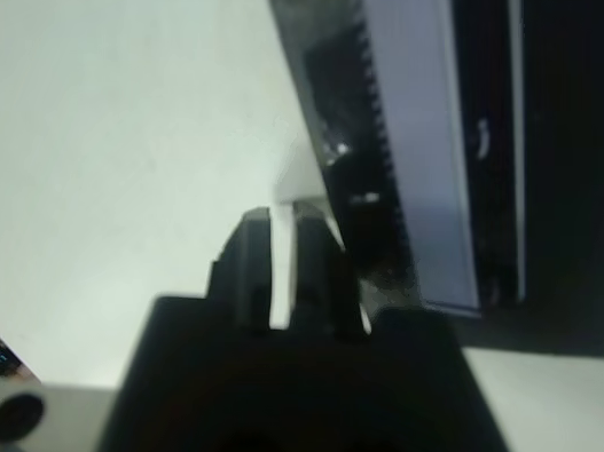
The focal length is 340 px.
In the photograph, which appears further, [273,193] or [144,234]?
[144,234]

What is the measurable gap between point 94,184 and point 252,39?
11.6cm

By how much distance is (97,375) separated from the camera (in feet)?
1.143

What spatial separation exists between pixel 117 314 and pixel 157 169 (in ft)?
0.509

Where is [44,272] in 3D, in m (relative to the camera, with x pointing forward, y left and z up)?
(0.250, 0.202, -0.037)

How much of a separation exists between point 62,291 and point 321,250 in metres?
0.266

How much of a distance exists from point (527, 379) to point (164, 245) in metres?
0.164

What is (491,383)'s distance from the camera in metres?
0.134

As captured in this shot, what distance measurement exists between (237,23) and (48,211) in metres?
0.175

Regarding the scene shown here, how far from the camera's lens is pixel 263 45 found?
0.094 metres

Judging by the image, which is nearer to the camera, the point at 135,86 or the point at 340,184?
the point at 340,184

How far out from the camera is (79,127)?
0.469 ft

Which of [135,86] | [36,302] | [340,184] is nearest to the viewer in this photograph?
[340,184]

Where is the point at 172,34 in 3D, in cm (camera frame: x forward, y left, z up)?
(10.3, 4.0, 5.8)

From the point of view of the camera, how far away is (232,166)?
0.401 feet

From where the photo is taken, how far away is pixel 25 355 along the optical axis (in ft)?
1.401

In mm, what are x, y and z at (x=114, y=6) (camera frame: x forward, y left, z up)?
(105, 59, 70)

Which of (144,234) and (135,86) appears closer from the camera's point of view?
(135,86)

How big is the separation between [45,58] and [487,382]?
21.5 cm

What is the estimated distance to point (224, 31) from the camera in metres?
0.097

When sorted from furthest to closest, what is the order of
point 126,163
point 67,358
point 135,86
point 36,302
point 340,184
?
point 67,358
point 36,302
point 126,163
point 135,86
point 340,184

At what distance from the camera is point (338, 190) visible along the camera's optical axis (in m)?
0.095

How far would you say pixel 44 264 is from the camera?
0.789 ft
